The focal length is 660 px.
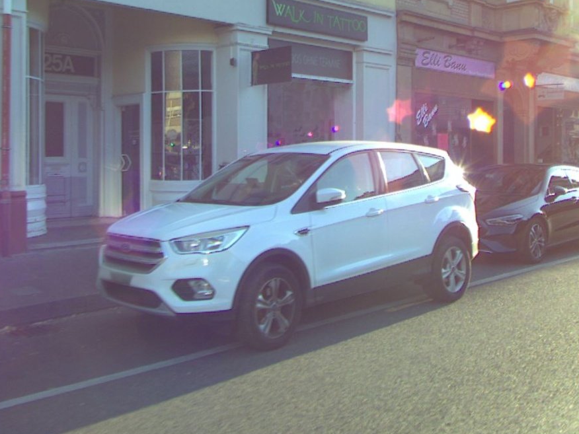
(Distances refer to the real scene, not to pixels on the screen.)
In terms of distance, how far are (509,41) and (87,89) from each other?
11732 millimetres

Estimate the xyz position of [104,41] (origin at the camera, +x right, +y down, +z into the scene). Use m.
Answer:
(-3.68, -3.36, 12.49)

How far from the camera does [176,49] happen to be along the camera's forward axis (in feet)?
41.6

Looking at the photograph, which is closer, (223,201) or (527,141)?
(223,201)

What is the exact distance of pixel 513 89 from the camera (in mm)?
19561

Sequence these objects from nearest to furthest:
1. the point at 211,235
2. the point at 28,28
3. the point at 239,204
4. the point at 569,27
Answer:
the point at 211,235 < the point at 239,204 < the point at 28,28 < the point at 569,27

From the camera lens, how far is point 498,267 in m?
9.32

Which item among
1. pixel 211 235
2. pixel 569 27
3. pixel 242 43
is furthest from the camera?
pixel 569 27

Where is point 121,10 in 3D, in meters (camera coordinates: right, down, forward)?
(-3.29, -3.88, 12.31)

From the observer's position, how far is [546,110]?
79.7 feet

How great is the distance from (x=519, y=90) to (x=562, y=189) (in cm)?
991

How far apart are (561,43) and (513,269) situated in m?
12.2

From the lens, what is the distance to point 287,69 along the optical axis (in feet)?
41.6

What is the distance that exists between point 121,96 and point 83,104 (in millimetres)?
876

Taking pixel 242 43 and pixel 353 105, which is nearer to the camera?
pixel 242 43

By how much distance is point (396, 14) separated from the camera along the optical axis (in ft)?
48.7

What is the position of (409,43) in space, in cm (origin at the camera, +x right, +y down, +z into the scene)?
(268, -379, 1501)

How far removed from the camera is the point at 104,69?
1255 cm

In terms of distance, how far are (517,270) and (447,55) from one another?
8.63 meters

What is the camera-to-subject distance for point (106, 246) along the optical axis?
19.0 ft

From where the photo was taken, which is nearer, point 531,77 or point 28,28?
point 28,28

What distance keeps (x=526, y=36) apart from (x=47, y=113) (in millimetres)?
12417

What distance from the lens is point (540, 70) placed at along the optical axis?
19.8m
